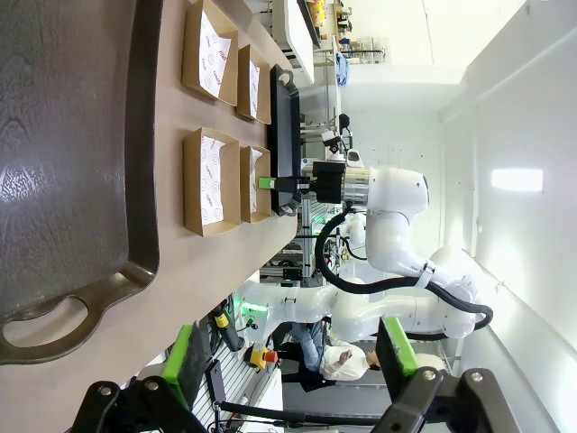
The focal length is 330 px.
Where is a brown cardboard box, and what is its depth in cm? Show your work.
Pixel: (229, 151)
Edge pixels: (210, 129), (212, 234)
Size in pixels = √((212 − 210)² + (234 − 129)²) = 105 px
Real size ≈ 15.7 cm
Distance from the camera = focal length × real size ÷ size in pixels = 330 × 15.7 ÷ 105 = 49.3 cm
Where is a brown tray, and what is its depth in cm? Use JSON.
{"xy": [78, 234], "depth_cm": 23.8}
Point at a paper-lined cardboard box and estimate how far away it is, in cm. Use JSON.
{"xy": [253, 103], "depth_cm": 63.0}
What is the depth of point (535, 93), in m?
2.114
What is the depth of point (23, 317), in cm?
17.5
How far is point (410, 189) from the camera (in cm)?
61.8
